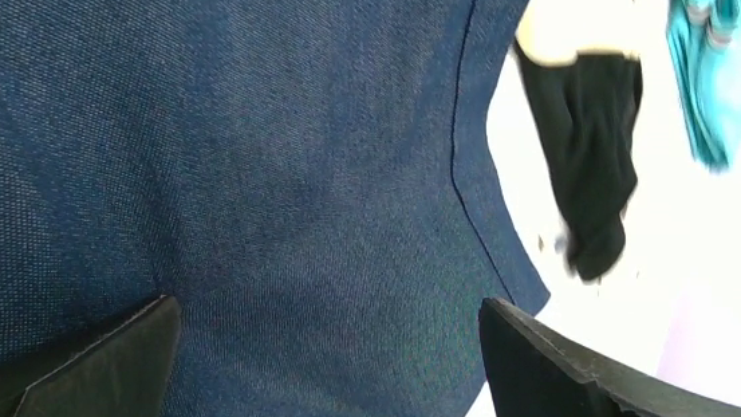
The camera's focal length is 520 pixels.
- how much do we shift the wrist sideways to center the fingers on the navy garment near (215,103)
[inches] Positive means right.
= -1
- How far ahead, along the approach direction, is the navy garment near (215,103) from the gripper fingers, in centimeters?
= 4
